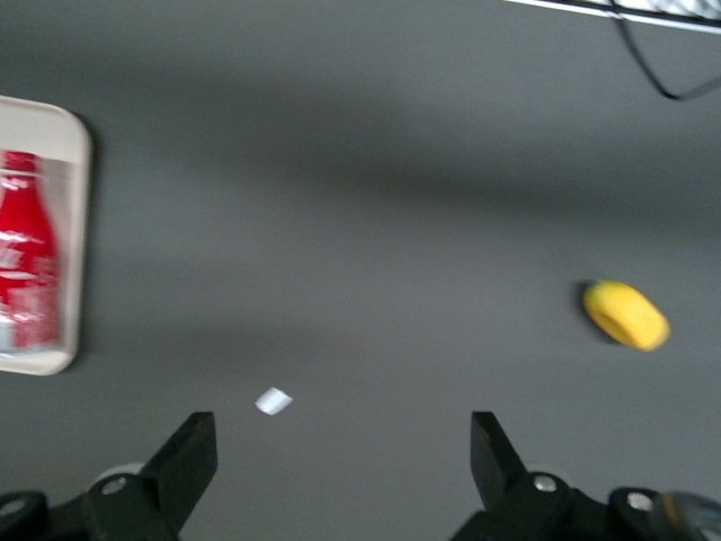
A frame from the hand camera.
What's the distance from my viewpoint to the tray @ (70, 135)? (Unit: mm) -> About 418 mm.
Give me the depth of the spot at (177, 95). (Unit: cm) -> About 42 cm.
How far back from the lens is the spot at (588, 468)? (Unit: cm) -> About 49 cm.
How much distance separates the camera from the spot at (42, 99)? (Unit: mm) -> About 411 mm.
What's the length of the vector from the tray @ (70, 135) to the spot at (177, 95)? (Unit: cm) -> About 11 cm.
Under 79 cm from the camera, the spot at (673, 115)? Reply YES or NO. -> YES.
